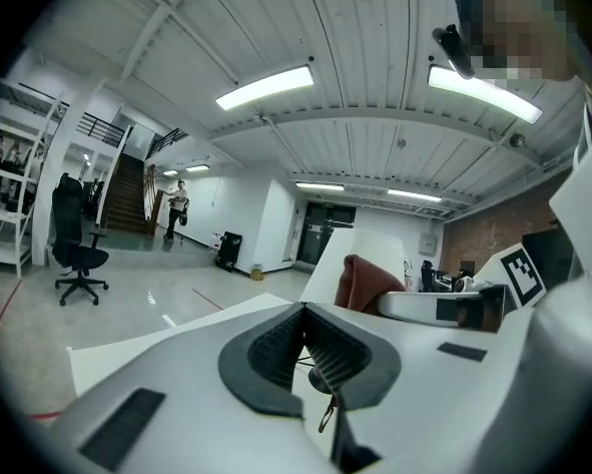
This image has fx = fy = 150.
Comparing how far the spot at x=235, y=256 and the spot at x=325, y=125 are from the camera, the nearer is the spot at x=325, y=125.
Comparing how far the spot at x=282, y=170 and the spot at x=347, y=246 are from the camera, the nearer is the spot at x=347, y=246.
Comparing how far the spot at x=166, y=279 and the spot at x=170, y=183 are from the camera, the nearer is the spot at x=166, y=279.
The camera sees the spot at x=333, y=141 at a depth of 2.36 m.
